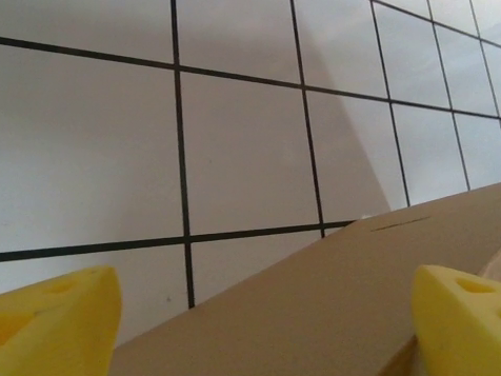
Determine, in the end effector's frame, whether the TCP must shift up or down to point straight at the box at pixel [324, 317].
down
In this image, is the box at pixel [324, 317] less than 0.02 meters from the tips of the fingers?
no
